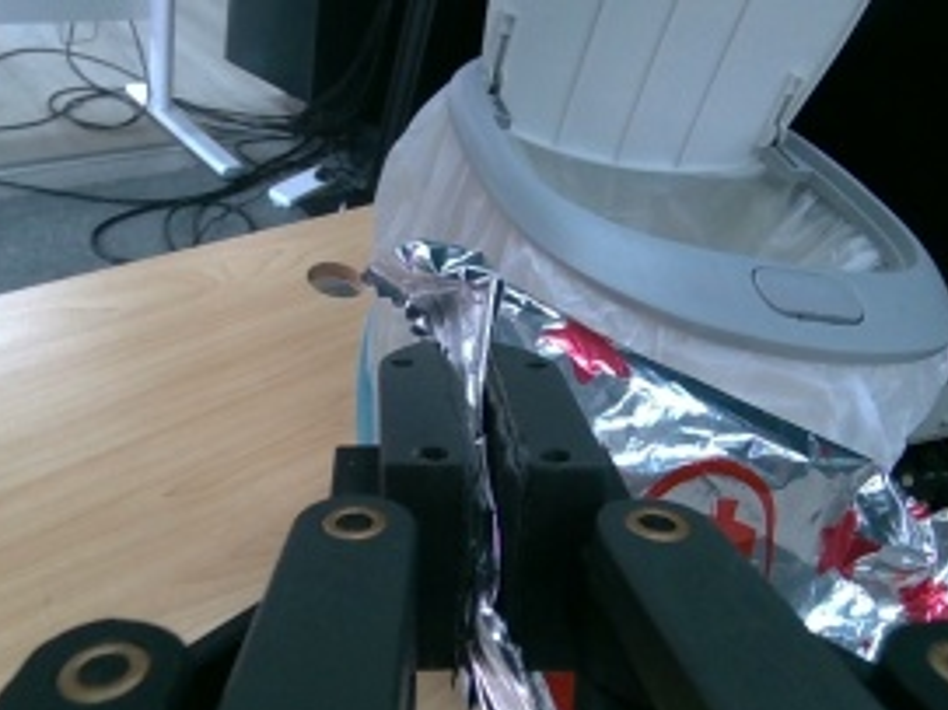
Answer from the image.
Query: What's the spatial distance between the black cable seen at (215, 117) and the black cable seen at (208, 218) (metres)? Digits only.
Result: 0.531
